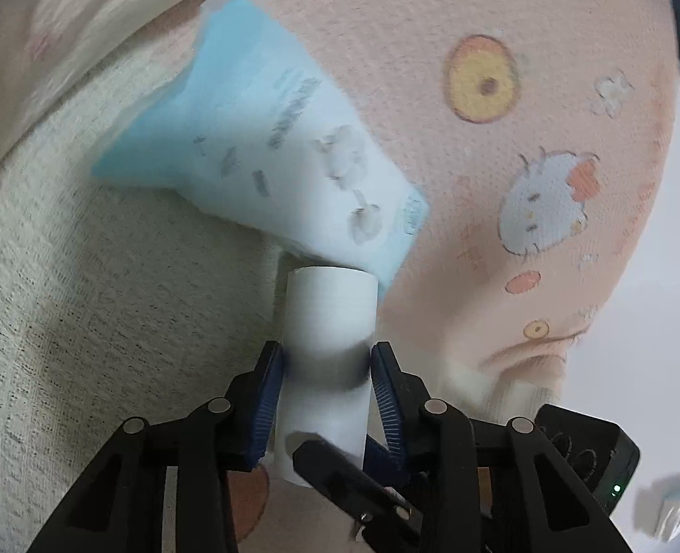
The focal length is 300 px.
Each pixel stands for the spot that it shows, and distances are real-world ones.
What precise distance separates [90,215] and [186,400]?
0.074m

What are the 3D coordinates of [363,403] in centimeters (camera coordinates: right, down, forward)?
(1.0, 5.5, 12.1)

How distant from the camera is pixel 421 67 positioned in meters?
0.144

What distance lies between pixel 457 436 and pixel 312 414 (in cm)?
6.2

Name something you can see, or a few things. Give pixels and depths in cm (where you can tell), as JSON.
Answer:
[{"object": "pink cartoon-print blanket", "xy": [483, 194]}, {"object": "white tube", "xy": [331, 310], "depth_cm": 12.0}, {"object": "cream knit cover", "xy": [73, 315]}, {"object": "blue-and-white tissue pack", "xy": [266, 146]}]

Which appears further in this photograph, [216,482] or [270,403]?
[270,403]

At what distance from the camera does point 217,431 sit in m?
0.069

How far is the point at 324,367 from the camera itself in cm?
11.5

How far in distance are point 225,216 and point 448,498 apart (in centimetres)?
12.6

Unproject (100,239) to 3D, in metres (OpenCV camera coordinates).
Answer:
(-0.079, -0.012, 0.073)

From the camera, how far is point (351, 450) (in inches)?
4.45

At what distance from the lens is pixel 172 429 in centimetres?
6.9

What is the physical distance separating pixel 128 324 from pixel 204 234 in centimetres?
4.8

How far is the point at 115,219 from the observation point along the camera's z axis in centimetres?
7.9

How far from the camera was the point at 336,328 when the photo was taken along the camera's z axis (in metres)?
0.119

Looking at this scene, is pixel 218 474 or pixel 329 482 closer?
pixel 218 474

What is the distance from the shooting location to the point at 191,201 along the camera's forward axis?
107 mm

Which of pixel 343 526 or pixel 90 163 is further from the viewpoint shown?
pixel 343 526
